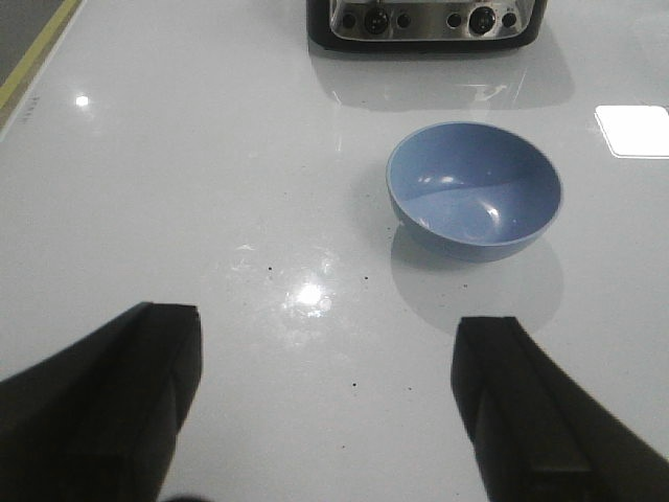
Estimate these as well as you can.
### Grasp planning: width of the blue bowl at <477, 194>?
about 13.2 cm

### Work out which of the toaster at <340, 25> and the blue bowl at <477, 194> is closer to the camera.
the blue bowl

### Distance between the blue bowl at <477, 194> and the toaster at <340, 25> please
about 25.5 cm

